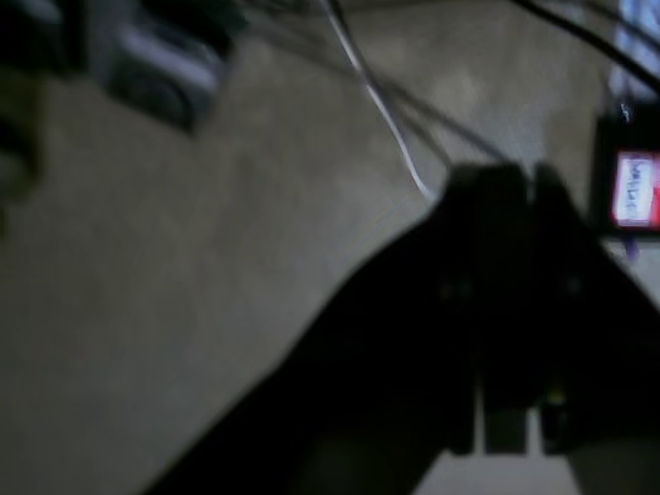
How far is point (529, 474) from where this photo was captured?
1022 millimetres

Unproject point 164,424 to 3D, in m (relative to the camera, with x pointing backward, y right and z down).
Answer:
(-1.103, -0.234, 0.261)

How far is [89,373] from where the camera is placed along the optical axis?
1.060 metres

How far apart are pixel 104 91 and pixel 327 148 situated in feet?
0.716

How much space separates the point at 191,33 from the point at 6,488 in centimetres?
92.3

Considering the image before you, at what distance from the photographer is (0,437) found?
3.907 feet

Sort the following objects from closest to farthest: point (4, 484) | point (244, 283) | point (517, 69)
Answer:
point (517, 69)
point (244, 283)
point (4, 484)

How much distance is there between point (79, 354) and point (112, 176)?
0.316 meters

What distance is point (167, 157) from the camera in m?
0.810

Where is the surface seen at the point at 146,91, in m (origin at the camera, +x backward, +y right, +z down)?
(-0.719, -0.169, -0.151)

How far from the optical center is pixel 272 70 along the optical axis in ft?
2.356

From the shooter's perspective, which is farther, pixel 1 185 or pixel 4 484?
pixel 4 484

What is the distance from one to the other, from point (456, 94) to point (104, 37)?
334 mm

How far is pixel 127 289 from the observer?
94.6 centimetres

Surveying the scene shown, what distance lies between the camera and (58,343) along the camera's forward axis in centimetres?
103.2

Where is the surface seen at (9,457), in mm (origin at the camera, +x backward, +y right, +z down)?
(-1221, -483, 329)

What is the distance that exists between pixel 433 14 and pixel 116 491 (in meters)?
0.959

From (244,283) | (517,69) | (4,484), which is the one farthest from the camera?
(4,484)

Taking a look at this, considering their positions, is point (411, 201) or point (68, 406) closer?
point (411, 201)

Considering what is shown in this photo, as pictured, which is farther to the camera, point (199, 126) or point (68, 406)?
point (68, 406)

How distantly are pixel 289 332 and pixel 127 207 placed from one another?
24.9 cm

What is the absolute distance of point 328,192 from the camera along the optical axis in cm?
79.6

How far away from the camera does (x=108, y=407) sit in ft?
3.613
